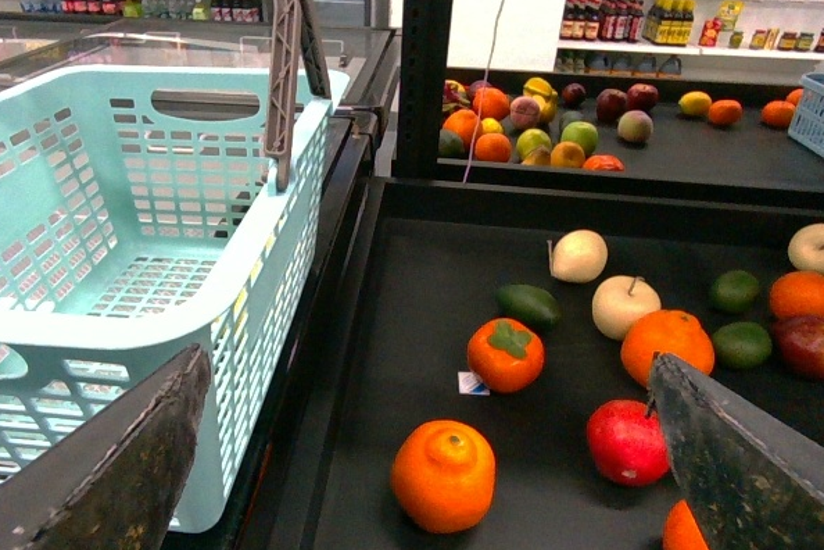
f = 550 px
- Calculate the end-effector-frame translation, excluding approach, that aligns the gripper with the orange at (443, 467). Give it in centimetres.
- 4.4 cm right, 31.4 cm down
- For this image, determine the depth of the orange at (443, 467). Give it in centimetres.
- Approximately 45.6 cm
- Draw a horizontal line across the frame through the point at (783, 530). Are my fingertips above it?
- Yes
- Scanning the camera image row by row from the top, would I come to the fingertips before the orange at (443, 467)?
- Yes
